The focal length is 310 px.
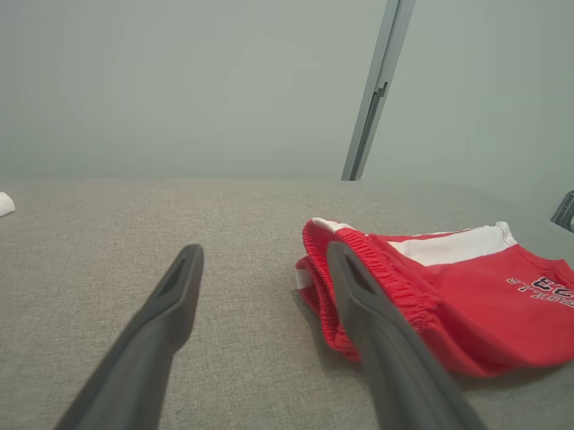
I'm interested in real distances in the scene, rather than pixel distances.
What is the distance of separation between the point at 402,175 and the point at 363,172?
0.136 meters

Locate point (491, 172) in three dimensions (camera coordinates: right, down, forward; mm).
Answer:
(668, -137, 1050)

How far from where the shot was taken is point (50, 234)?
27.3 centimetres

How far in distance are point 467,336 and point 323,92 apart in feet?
2.198

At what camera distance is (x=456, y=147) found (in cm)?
96.2

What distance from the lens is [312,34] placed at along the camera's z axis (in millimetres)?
680

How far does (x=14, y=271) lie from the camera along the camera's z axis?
225mm

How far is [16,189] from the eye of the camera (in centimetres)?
34.9

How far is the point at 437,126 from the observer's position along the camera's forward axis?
0.907 metres

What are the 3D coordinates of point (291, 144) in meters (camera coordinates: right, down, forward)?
(0.011, -0.174, 0.791)

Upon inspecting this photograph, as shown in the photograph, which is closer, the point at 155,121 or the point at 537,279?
the point at 537,279

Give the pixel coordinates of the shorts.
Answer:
(469, 305)

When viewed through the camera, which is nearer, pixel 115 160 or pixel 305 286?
pixel 305 286

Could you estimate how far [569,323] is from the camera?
24.7 centimetres

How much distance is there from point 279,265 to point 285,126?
1.777 ft

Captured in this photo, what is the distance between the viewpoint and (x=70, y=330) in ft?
0.631

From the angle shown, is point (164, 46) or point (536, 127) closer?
point (164, 46)

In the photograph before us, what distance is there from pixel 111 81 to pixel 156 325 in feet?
2.235
